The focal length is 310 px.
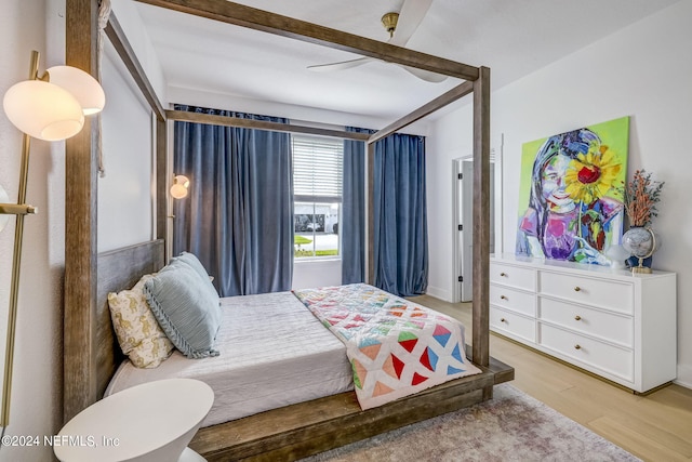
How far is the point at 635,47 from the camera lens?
2.47 meters

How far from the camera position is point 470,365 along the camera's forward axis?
6.36ft

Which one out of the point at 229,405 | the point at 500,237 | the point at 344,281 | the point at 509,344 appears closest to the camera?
the point at 229,405

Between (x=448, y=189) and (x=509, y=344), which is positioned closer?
(x=509, y=344)

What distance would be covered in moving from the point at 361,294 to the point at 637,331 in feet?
6.48

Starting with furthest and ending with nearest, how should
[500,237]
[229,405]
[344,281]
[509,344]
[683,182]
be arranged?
[344,281]
[500,237]
[509,344]
[683,182]
[229,405]

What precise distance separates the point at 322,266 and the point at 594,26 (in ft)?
12.0

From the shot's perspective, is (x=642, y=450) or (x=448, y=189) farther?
(x=448, y=189)

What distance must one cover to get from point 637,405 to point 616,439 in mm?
529

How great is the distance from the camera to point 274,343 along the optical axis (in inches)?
70.5

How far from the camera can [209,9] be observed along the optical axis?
4.32 ft

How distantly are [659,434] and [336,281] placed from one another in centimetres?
331

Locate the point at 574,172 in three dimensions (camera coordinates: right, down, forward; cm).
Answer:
(211, -54, 284)

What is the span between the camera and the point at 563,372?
2.43 m

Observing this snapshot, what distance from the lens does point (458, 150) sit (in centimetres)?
426

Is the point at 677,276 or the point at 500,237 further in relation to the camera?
the point at 500,237

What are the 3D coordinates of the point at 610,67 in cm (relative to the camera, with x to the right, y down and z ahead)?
(225, -139, 262)

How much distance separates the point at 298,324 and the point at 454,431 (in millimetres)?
1119

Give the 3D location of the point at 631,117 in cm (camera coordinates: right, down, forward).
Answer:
(231, -92, 249)

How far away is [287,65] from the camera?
3018 mm

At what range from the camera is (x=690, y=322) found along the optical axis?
86.3 inches

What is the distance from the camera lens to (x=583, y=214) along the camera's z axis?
277 centimetres

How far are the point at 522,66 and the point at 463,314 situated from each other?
2.83m
